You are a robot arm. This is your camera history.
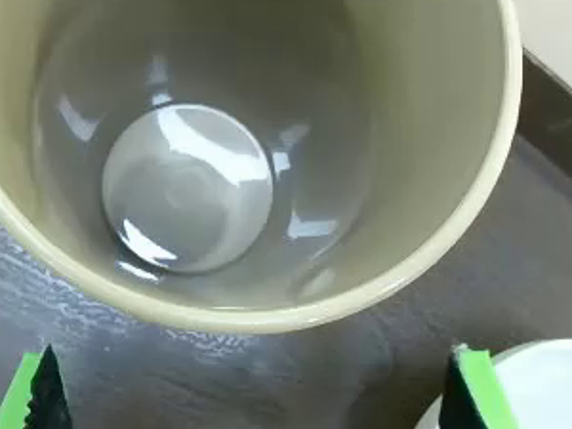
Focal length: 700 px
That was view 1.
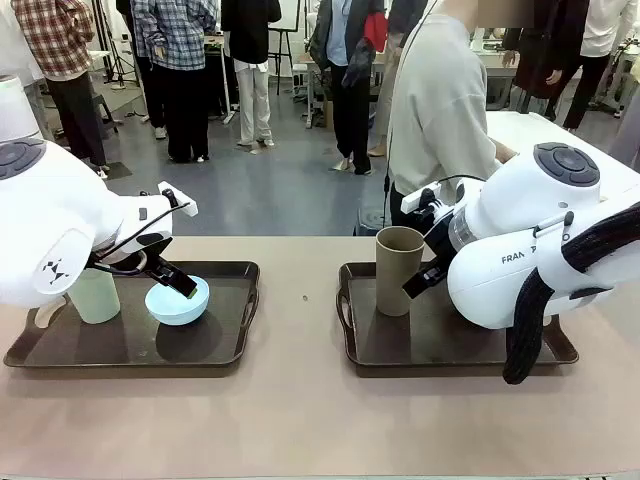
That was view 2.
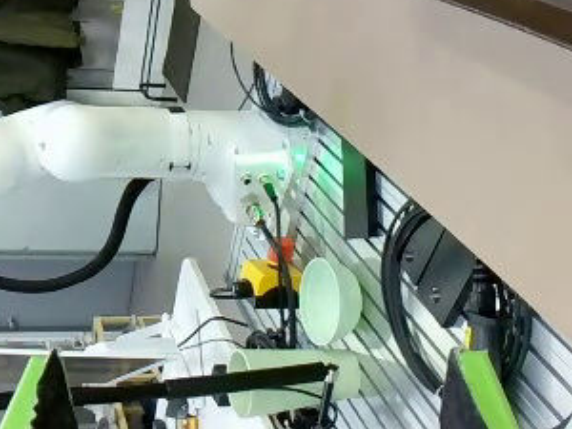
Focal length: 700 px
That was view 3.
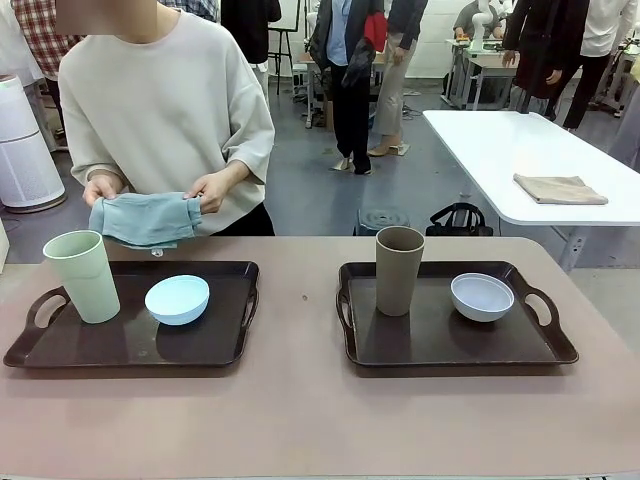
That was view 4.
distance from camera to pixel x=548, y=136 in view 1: 10.2 in
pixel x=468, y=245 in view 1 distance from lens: 10.0 in
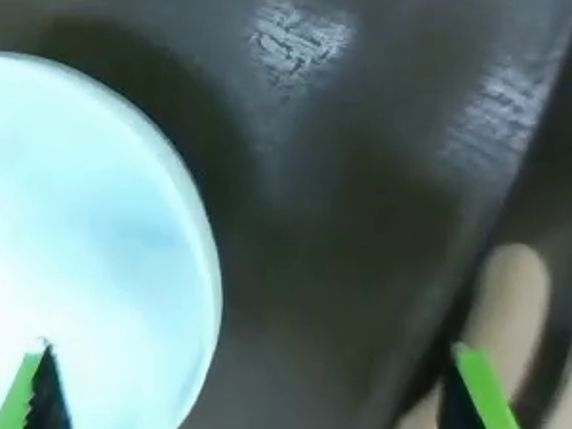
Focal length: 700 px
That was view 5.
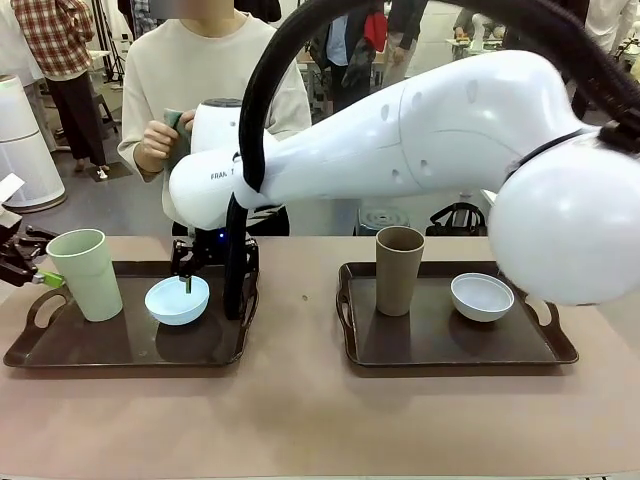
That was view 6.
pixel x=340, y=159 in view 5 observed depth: 7.5 in
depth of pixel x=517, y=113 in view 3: 16.5 in
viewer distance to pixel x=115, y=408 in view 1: 9.3 in
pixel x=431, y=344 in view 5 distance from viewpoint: 8.1 in
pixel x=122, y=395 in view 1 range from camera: 9.4 in
